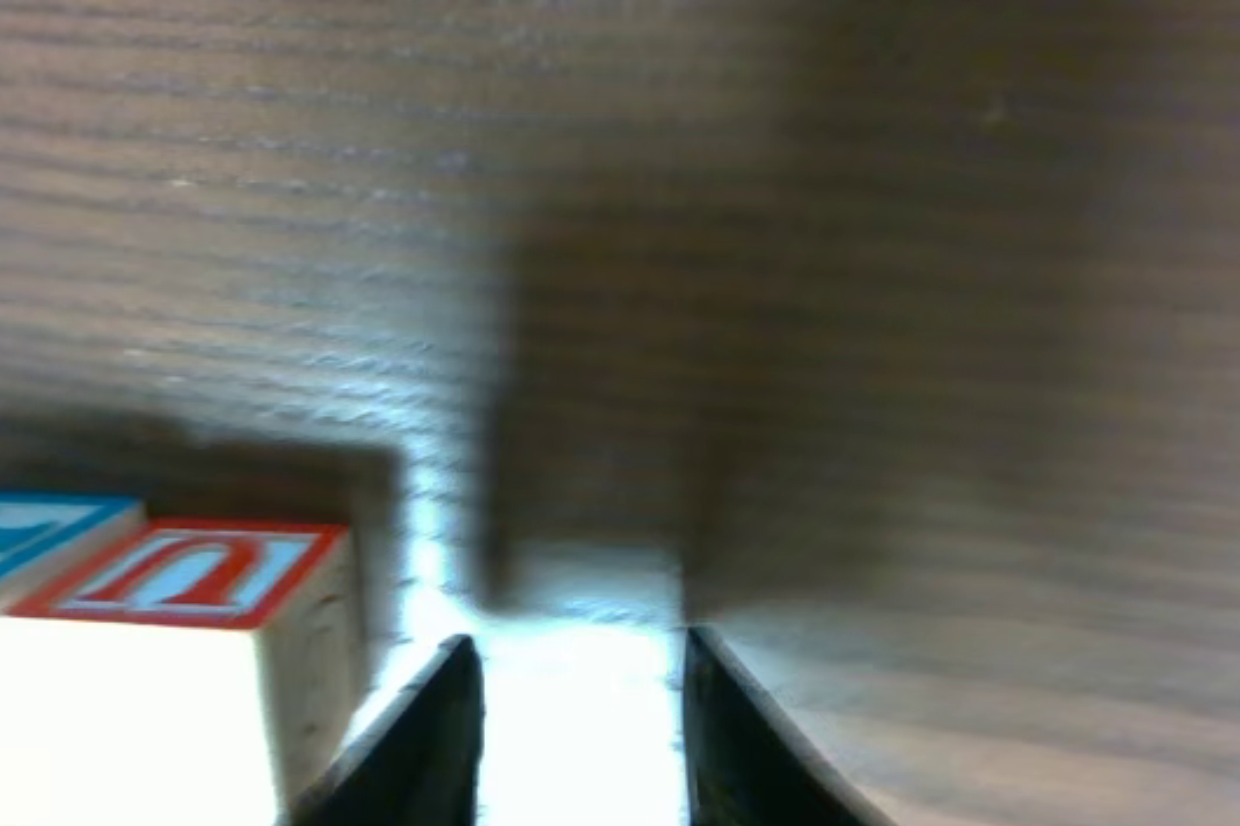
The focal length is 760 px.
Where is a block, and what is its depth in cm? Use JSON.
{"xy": [186, 644], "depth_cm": 8.0}
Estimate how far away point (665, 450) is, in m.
0.101
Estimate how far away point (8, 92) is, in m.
0.097
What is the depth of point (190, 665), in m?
0.080
